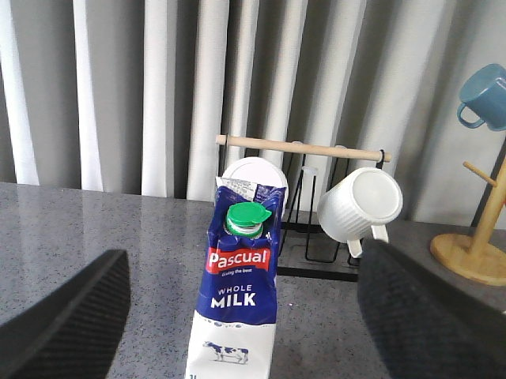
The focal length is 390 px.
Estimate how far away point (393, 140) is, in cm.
68.9
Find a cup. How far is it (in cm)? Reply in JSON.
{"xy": [364, 201], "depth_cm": 47.6}
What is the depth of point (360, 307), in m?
0.107
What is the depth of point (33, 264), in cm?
50.8
